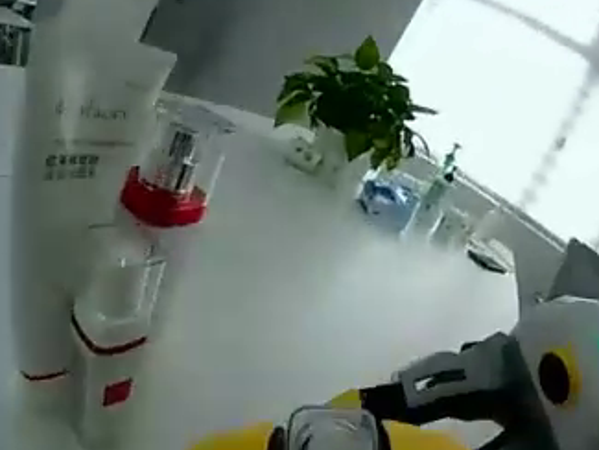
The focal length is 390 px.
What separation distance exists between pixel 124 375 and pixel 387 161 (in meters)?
1.018

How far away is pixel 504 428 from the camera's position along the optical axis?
0.163m

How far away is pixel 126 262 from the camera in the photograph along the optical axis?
0.468 feet

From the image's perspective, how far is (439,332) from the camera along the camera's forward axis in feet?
1.610

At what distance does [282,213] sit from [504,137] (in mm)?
1933

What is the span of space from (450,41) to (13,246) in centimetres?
253.3

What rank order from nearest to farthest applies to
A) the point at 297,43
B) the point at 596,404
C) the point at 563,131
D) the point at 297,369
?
the point at 596,404 < the point at 297,369 < the point at 563,131 < the point at 297,43

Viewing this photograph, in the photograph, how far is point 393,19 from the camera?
220.8 cm

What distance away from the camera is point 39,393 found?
0.158 meters

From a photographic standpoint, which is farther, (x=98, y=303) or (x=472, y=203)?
(x=472, y=203)

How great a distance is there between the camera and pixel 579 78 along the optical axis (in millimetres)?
1740

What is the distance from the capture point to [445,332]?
19.58 inches

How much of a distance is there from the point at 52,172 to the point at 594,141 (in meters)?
2.463

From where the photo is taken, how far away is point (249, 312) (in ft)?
1.142

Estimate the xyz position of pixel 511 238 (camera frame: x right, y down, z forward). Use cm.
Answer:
(121.0, 6.8, 199.2)

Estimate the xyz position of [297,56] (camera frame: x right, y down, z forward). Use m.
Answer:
(-0.023, -1.164, 2.509)

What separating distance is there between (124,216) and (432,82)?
7.890 ft

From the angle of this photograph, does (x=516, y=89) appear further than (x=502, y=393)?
Yes

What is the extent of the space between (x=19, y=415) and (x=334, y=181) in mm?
864

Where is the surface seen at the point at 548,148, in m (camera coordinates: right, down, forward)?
(1.437, -0.466, 1.899)

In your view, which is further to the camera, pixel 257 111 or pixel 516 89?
pixel 257 111

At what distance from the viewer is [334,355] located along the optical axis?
1.142ft

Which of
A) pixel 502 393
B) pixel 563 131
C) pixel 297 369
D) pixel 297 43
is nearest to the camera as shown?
pixel 502 393
